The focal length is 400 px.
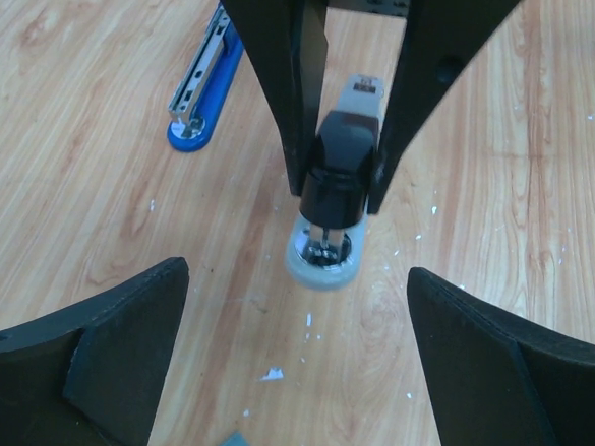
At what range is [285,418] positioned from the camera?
0.25 m

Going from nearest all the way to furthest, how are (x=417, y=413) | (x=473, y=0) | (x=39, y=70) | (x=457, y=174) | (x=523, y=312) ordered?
1. (x=473, y=0)
2. (x=417, y=413)
3. (x=523, y=312)
4. (x=457, y=174)
5. (x=39, y=70)

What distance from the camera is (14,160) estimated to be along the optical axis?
0.34 metres

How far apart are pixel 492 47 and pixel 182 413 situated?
40.1cm

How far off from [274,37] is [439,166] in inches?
9.38

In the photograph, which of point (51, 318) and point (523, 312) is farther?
point (523, 312)

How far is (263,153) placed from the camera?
1.080 feet

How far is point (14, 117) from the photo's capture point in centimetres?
35.8

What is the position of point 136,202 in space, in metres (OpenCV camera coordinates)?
(-0.128, -0.016, 0.315)

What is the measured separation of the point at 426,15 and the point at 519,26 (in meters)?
0.36

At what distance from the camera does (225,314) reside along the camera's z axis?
10.81 inches

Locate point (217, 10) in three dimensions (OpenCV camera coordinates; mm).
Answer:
(-75, -199, 369)

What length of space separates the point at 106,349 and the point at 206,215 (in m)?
0.22

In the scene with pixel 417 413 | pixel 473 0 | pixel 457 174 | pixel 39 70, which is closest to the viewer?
pixel 473 0

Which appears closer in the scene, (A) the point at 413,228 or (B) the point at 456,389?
(B) the point at 456,389

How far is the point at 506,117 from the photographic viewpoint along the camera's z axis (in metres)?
0.33

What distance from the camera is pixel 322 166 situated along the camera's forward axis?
6.12 inches

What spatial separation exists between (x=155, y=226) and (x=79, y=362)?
9.35 inches

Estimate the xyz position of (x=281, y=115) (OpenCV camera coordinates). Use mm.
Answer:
(-6, -38, 139)

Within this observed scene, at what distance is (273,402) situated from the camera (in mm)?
250

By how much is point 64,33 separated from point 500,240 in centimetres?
45.4

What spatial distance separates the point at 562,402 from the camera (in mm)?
61

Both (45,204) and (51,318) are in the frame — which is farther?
(45,204)
